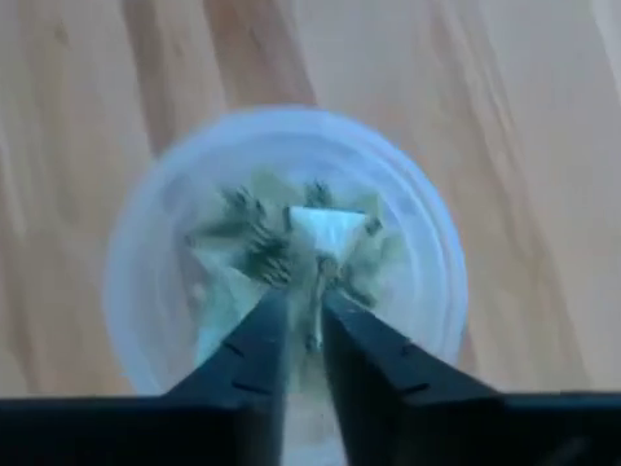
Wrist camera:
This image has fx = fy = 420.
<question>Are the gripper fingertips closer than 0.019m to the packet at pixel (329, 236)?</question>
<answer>No</answer>
